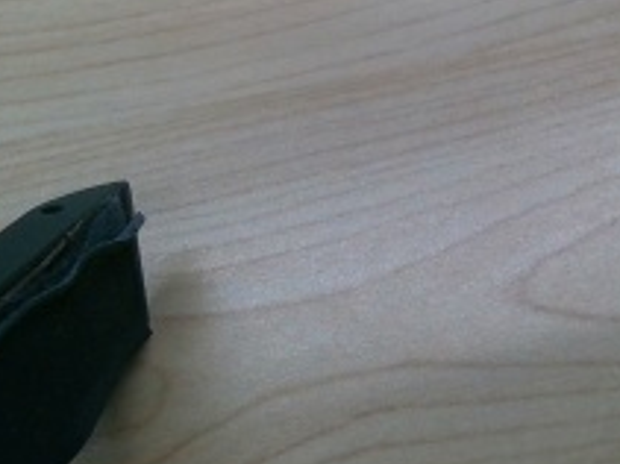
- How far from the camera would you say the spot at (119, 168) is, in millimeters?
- Around 113 millimeters
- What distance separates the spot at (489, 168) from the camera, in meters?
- Around 0.104 meters
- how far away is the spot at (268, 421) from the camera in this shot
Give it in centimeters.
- Around 9.5 centimeters
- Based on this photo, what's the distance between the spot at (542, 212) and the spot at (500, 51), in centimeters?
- Around 3.2 centimeters
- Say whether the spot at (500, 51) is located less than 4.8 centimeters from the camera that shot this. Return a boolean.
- False
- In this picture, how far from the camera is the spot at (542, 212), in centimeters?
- Around 10.1 centimeters
